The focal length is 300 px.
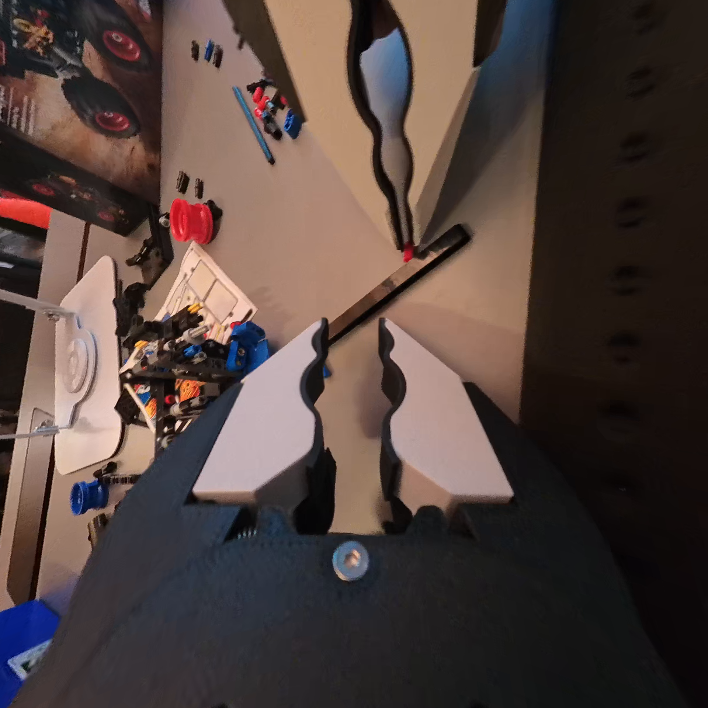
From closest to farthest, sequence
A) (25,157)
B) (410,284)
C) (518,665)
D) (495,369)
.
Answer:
(518,665) → (495,369) → (410,284) → (25,157)

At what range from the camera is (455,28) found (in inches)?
3.43

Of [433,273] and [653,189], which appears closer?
[653,189]

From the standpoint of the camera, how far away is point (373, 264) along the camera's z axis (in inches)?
6.44

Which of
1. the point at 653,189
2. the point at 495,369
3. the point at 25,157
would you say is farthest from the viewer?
the point at 25,157

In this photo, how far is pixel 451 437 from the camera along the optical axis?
76 mm

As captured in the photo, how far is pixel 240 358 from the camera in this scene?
0.186 meters

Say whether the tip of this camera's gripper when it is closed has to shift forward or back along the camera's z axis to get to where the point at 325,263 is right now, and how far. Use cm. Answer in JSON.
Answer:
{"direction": "forward", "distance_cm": 2.9}

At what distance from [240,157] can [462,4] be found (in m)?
0.200

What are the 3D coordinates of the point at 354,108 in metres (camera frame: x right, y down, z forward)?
(0.000, -0.086, 0.104)

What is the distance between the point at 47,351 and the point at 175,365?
0.432m

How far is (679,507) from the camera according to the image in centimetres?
8.2

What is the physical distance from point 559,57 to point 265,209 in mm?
174

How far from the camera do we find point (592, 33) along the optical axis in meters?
0.105

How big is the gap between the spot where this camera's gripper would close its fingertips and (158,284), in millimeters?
232

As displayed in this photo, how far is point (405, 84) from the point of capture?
16.3 cm

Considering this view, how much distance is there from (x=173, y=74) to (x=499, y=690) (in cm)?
47.0

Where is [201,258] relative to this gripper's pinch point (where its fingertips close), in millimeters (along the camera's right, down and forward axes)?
(-127, -64, 95)

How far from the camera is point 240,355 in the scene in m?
0.186

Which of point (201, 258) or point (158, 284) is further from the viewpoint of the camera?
point (158, 284)

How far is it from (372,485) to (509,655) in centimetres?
11.6

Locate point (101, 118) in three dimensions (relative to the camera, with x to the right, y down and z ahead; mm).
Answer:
(-221, -206, 260)

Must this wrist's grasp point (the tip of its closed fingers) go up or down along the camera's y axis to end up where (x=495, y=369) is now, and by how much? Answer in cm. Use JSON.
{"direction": "down", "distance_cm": 2.2}

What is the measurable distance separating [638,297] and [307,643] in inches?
4.76

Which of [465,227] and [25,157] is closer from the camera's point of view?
[465,227]

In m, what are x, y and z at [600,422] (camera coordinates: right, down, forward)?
(0.078, 0.022, 0.093)

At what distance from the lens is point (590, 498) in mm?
93
